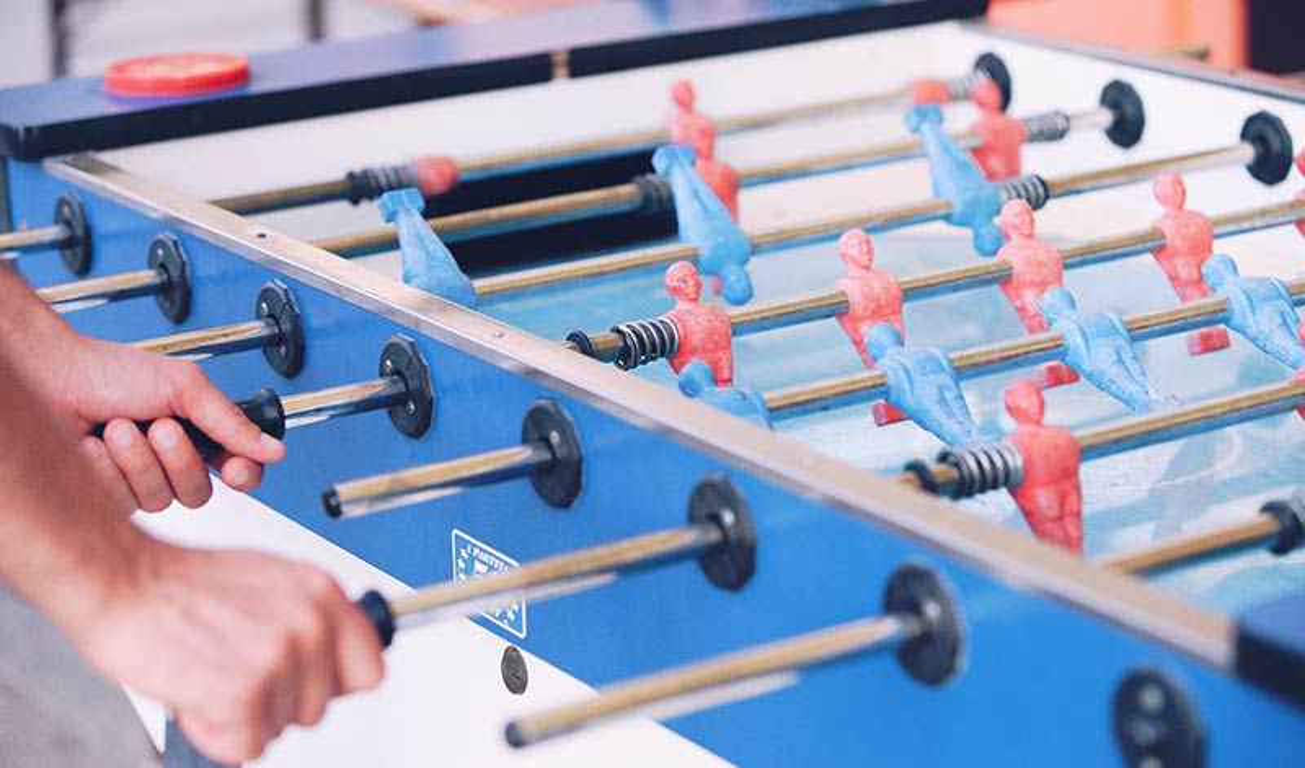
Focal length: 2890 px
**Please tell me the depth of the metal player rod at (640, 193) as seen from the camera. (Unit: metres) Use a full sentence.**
From the viewpoint of this photo, the metal player rod at (640, 193) is 1.941 metres away.

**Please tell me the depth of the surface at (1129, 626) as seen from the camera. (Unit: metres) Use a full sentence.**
From the viewpoint of this photo, the surface at (1129, 626) is 1.234 metres away.

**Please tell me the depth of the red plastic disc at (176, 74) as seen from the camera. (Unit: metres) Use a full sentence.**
From the viewpoint of this photo, the red plastic disc at (176, 74) is 1.958 metres away.

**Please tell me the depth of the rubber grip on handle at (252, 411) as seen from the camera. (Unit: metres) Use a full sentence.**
From the viewpoint of this photo, the rubber grip on handle at (252, 411) is 1.529 metres away.

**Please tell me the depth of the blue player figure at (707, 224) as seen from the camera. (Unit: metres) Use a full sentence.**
From the viewpoint of this photo, the blue player figure at (707, 224) is 1.831 metres away.

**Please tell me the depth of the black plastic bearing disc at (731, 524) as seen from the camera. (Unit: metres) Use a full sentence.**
From the viewpoint of this photo, the black plastic bearing disc at (731, 524) is 1.384 metres away.

